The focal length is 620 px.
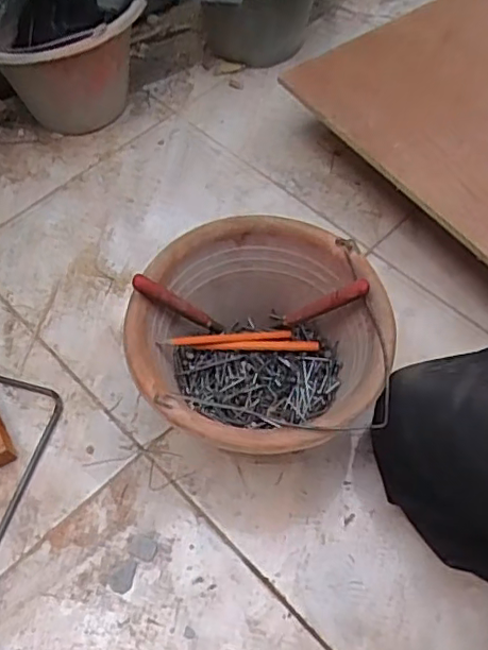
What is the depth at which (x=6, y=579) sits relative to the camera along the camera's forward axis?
622mm

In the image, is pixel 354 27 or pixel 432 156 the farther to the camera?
pixel 354 27

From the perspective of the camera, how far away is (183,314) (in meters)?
0.649

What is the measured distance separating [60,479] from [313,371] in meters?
0.301

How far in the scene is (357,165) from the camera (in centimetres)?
88.1

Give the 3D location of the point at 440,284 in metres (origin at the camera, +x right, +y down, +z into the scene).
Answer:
(0.251, -0.053, 0.799)

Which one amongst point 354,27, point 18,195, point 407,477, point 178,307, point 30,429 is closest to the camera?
point 407,477

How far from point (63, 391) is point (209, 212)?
329 mm

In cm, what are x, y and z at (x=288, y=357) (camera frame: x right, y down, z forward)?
(4.8, 3.5, 66.9)

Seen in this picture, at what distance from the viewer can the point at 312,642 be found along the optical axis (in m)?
0.599

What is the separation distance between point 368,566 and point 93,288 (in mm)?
466

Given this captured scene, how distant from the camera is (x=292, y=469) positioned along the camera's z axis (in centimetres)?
68.1

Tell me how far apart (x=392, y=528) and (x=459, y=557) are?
93 mm

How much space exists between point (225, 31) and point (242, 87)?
0.303 feet

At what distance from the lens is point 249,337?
66.2 cm

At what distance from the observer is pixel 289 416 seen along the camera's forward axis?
64.1cm

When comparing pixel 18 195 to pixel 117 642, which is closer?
pixel 117 642

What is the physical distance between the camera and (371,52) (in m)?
0.823

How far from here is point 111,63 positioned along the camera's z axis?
0.849 m

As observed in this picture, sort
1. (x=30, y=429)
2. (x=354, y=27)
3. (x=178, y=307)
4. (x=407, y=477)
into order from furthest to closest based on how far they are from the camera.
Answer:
(x=354, y=27), (x=30, y=429), (x=178, y=307), (x=407, y=477)

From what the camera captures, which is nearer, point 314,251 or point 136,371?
point 136,371

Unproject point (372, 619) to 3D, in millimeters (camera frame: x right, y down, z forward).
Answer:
(124, 285, 610)

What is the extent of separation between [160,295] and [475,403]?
307 millimetres
